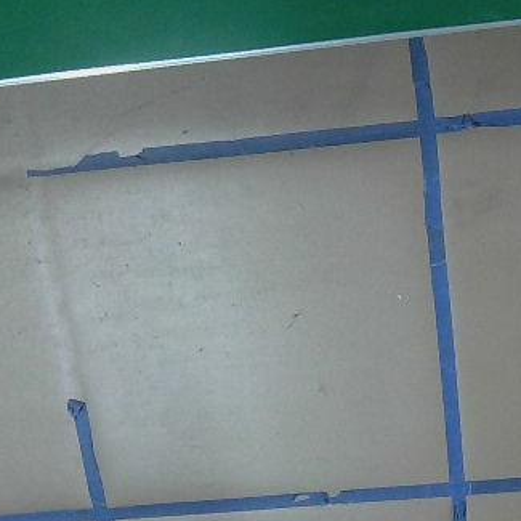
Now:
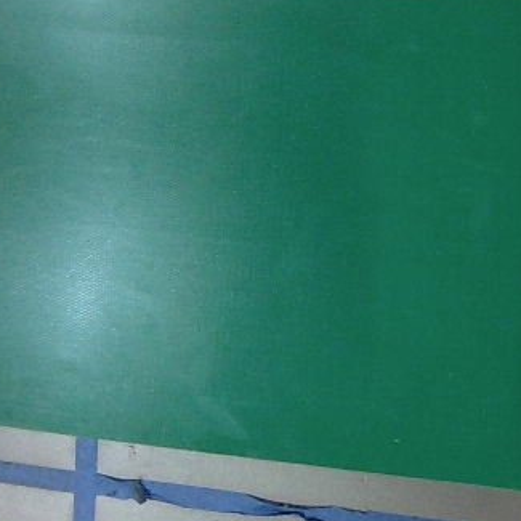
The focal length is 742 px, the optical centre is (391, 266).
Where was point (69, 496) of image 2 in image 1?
[417, 140]
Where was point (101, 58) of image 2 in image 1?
out of view
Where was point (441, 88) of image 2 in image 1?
out of view
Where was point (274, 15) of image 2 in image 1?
out of view
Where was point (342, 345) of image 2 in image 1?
out of view
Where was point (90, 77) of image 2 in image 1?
out of view
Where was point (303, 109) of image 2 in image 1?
out of view
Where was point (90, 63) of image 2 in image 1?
out of view
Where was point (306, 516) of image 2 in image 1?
out of view
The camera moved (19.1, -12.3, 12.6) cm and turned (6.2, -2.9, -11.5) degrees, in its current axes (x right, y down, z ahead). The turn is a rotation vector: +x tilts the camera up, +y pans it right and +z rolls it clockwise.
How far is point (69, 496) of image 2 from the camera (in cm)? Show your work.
Match in image 1: (417, 140)
Lens distortion: small
Corrected for the turn = (417, 140) rotated by (-6.2, 2.9, 11.5) degrees = (470, 232)
Shift in x = 470 - 69 = 401 px
Pixels from centre = 470 - 391 = 79 px
Depth = (focal length × move right - pixels from centre × move ahead) / shift = (742 × 19.1 - 79 × 12.6) / 401 = (14172.2 - 995.4) / 401 = 13176.8 / 401 = 32.9 cm
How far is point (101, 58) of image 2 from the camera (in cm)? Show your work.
Match in image 1: out of view, so can't triangulate
Estimated depth ≈ 23.4 cm
